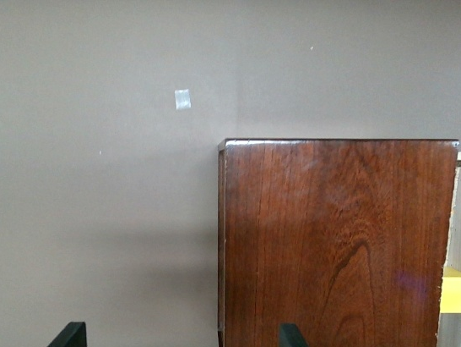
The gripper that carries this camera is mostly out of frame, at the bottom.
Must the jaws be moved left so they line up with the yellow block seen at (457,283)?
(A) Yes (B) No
(B)
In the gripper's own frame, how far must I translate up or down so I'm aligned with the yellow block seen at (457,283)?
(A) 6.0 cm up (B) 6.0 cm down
(B)
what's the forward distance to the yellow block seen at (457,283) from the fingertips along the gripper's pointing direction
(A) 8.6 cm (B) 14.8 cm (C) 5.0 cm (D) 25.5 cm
(D)
